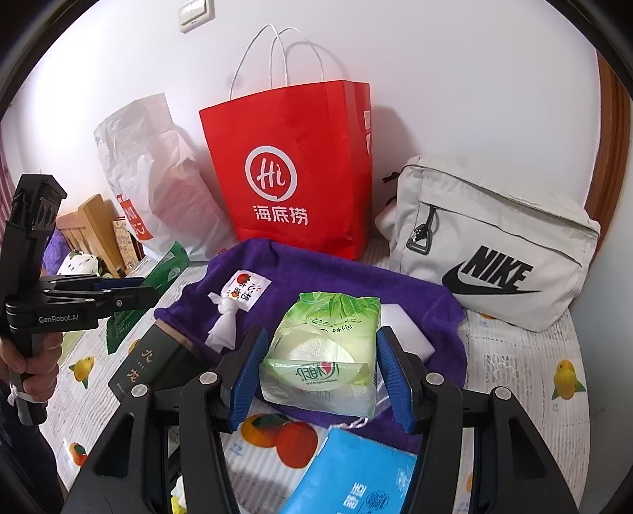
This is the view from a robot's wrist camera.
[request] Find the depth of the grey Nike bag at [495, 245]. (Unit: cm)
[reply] 23.8
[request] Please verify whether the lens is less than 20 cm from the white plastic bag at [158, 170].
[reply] No
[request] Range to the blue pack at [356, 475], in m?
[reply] 0.131
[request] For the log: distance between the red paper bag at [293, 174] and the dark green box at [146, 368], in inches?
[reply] 11.7
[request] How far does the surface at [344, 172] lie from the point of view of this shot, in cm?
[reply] 27.9
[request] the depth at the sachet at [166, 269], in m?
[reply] 0.194
